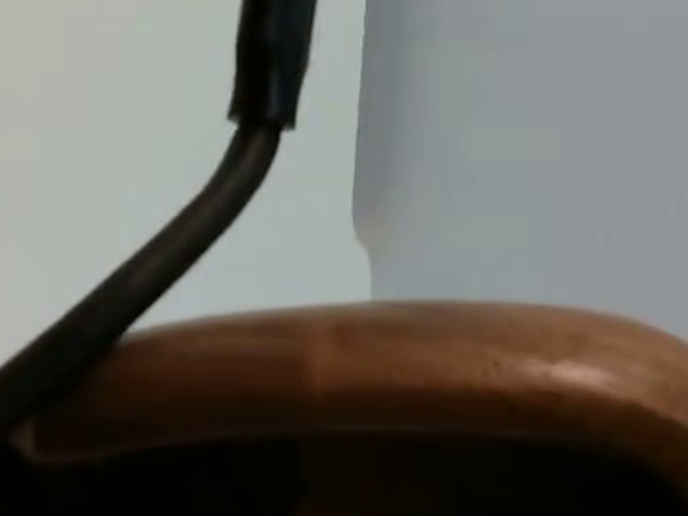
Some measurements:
> which one closer to camera, the spot at pixel (299,149) or the spot at pixel (9,171)?
The closer one is the spot at pixel (9,171).
> Which is the more distant of the spot at pixel (343,294) and the spot at pixel (636,87)?
That would be the spot at pixel (343,294).
> camera to the spot at pixel (64,259) distance pls
In millimeters, please. No need to be exact.
It's about 458 millimeters away.
